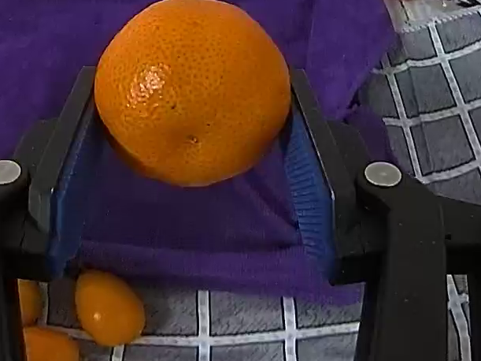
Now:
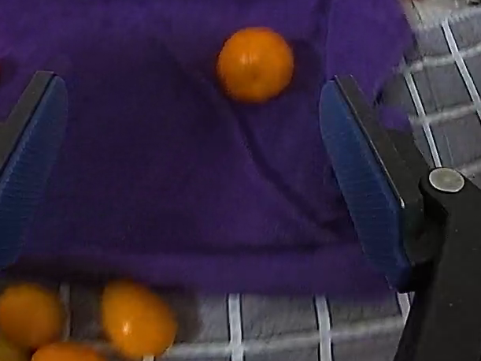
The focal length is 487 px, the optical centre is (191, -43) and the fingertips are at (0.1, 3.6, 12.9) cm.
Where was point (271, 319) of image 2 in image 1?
[239, 315]
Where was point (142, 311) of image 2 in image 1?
[113, 299]
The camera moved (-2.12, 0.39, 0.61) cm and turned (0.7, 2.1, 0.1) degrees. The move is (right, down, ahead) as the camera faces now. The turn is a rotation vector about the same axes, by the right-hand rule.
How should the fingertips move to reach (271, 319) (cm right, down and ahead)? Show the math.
Same point in image 1: (239, 315)
Lens distortion: too large to triangulate
Depth ≈ 18.1 cm
Right of the camera ≈ 3.8 cm
Down from the camera ≈ 17.1 cm
From the fingertips = (right, down, depth) − fingertips = (3.8, 17.1, 18.1) − (0.1, 3.6, 12.9) = (3.7, 13.5, 5.2) cm
Would the fingertips close on that exact spot? no
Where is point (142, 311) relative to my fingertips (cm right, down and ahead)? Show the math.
Same point in image 1: (113, 299)
Lens distortion: too large to triangulate
Depth ≈ 17.1 cm
Right of the camera ≈ -2.2 cm
Down from the camera ≈ 15.5 cm
From the fingertips = (right, down, depth) − fingertips = (-2.2, 15.5, 17.1) − (0.1, 3.6, 12.9) = (-2.3, 11.9, 4.2) cm
Would the fingertips close on that exact spot? no
